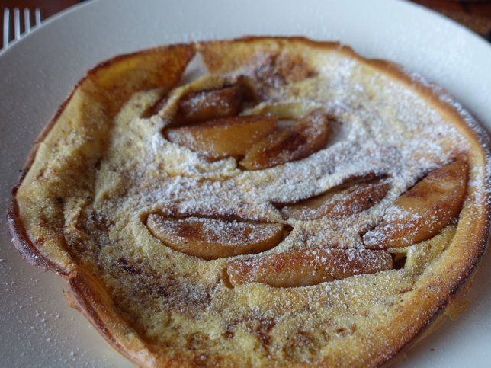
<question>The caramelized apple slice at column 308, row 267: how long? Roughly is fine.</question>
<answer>6 centimetres</answer>
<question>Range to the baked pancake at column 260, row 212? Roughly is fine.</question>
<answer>25 centimetres</answer>
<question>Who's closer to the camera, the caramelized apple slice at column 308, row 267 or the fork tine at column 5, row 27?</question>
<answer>the caramelized apple slice</answer>
